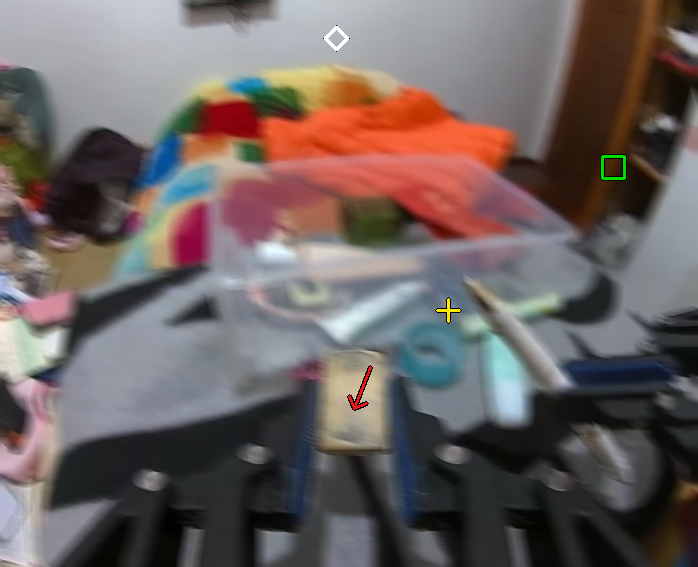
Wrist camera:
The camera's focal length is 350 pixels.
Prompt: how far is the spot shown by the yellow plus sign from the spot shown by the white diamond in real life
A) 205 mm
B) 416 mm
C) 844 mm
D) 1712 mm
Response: D)

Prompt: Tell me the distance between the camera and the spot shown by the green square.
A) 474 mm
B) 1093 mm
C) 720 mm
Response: B)

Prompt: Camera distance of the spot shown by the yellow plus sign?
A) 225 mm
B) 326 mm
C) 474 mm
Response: A)

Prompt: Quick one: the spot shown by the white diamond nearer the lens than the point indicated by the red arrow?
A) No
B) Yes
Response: A)

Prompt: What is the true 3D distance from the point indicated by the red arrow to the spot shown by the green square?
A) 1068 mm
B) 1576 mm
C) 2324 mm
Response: B)

